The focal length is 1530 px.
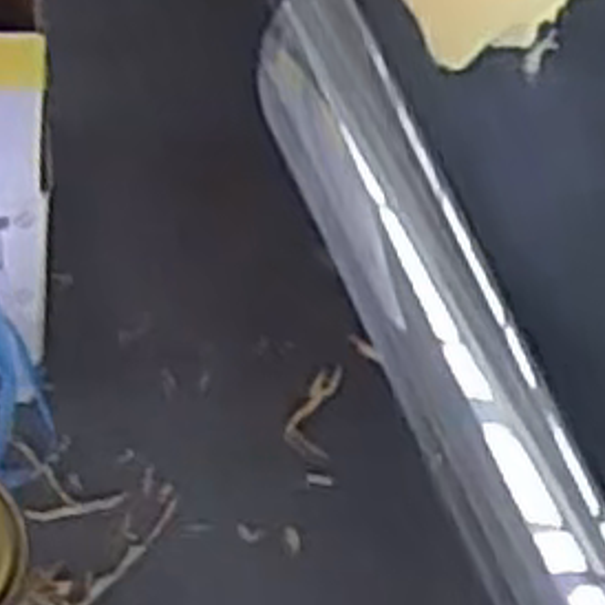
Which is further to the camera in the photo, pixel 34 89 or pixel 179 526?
pixel 179 526

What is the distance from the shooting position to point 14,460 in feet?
3.730

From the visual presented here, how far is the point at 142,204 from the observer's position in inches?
59.62

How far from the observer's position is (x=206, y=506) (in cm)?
115.1

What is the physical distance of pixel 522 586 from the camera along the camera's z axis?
2.321 feet

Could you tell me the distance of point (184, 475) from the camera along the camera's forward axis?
3.852 feet

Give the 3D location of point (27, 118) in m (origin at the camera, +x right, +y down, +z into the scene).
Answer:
(-0.176, -0.118, 0.982)

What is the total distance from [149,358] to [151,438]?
0.078m

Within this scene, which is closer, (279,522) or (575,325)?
(575,325)

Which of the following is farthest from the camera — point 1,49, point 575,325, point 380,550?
point 380,550

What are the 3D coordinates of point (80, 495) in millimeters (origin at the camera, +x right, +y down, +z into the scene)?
(-166, 145, 1135)

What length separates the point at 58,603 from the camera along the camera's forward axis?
1071 millimetres

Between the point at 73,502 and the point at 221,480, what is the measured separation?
116 mm

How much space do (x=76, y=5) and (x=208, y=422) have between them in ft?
1.451

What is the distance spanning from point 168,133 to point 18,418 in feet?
1.294

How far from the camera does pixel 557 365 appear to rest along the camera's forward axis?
0.575 meters

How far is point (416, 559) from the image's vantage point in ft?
3.648

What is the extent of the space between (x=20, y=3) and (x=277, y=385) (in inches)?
15.74

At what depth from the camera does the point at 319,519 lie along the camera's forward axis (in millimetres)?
1146

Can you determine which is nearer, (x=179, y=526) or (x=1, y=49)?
(x=1, y=49)

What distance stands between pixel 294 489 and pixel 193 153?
41.4cm

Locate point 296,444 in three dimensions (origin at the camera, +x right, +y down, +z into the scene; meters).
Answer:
(-0.004, 0.110, 1.181)

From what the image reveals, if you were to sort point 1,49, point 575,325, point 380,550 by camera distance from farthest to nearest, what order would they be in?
point 380,550 → point 1,49 → point 575,325
